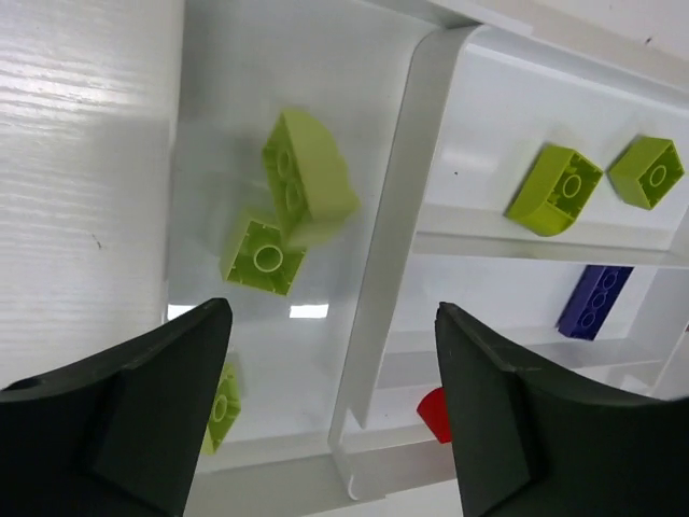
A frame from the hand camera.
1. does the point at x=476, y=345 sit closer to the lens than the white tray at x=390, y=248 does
Yes
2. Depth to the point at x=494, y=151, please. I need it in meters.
0.23
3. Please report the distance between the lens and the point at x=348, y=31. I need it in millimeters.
184
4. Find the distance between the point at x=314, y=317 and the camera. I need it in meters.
0.24
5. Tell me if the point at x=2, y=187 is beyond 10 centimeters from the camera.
Yes
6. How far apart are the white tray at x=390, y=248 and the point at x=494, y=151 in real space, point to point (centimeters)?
8
